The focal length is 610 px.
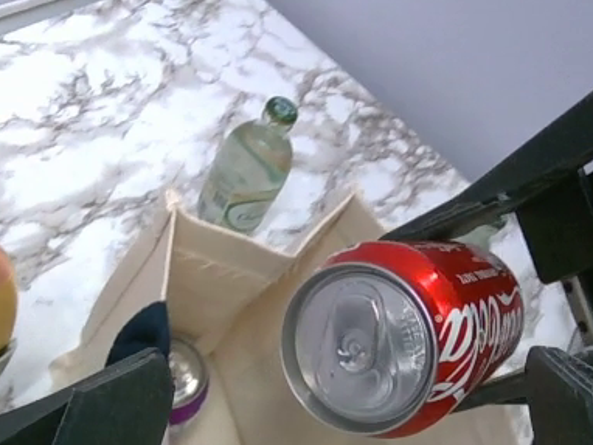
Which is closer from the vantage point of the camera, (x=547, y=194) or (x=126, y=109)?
(x=547, y=194)

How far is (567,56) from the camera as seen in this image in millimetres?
733

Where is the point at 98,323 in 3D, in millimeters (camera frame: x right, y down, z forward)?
(-132, 69, 423)

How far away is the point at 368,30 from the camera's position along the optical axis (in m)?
0.87

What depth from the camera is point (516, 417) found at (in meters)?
0.64

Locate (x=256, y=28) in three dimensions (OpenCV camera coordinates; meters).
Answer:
(-0.050, -0.255, 0.849)

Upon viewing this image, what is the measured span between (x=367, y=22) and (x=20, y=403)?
0.65 metres

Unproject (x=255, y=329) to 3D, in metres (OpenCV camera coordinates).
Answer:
(-0.032, 0.085, 0.483)

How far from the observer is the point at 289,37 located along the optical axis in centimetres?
86.8

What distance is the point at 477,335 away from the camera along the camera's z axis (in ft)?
0.60

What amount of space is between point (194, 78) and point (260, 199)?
0.24 metres

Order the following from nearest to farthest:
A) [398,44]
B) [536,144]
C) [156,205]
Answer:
1. [536,144]
2. [156,205]
3. [398,44]

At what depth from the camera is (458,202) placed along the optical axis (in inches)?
9.69

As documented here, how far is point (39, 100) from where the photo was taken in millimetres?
646

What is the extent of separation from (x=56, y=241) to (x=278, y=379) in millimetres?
236

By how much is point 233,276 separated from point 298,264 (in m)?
0.07

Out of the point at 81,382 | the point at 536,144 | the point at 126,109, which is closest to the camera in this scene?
the point at 81,382

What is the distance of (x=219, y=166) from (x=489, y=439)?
0.34 metres

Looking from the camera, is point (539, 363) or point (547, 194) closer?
point (539, 363)

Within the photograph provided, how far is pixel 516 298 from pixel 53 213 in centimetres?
46.0

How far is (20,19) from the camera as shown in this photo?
69.7 cm

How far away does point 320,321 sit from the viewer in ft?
0.64

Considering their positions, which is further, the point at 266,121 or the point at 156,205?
the point at 156,205
